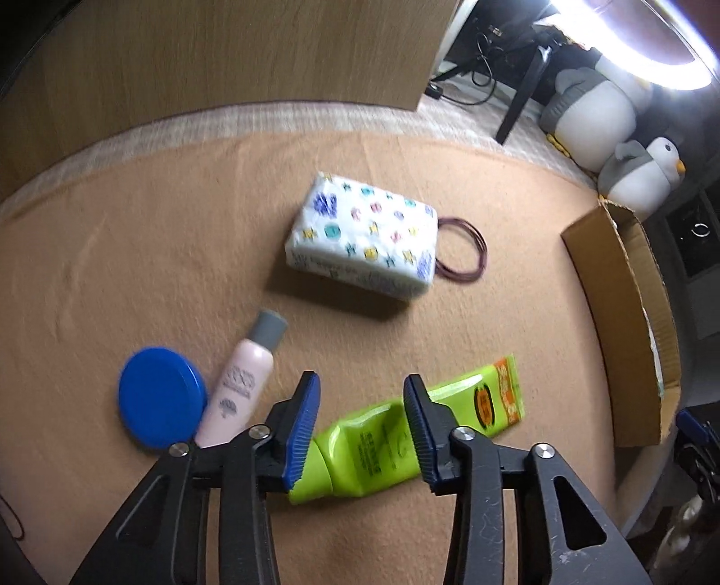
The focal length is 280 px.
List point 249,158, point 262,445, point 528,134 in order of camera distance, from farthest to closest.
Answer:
point 528,134
point 249,158
point 262,445

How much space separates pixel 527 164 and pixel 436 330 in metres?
0.287

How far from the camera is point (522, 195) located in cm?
25.5

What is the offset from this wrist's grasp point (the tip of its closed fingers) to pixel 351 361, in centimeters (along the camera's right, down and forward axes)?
(-0.4, -0.4, 2.7)

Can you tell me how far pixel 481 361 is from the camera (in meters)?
0.180

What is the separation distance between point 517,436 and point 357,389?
0.433 ft

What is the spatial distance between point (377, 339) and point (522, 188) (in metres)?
0.254

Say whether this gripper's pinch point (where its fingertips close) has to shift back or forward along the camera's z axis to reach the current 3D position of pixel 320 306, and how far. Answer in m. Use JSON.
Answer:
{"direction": "forward", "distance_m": 0.032}

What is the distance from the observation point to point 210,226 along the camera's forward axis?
15.8 cm

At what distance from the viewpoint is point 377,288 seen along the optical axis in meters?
0.157

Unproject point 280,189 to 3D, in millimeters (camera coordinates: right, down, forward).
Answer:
(-55, -82, 178)

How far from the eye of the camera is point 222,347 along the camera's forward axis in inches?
5.55

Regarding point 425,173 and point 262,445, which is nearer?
point 262,445

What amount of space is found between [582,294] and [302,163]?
0.313m

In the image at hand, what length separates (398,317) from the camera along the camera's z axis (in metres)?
0.173

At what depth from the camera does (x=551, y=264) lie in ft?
0.768

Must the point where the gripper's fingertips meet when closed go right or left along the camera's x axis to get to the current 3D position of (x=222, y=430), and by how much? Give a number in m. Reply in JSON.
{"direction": "left", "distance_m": 0.066}

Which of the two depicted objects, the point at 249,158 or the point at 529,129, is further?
the point at 529,129

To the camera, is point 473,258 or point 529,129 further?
point 529,129

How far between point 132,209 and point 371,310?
0.626 ft

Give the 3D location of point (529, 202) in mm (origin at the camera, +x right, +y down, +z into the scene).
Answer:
(191, -118, 256)

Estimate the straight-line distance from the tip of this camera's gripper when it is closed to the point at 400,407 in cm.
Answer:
2.9

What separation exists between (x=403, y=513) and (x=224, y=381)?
13.1 centimetres

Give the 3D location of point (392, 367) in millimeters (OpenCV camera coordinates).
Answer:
(19, 36, 163)

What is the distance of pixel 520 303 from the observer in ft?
0.674

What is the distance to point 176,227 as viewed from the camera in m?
0.151

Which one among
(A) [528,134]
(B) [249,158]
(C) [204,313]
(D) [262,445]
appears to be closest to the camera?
(D) [262,445]
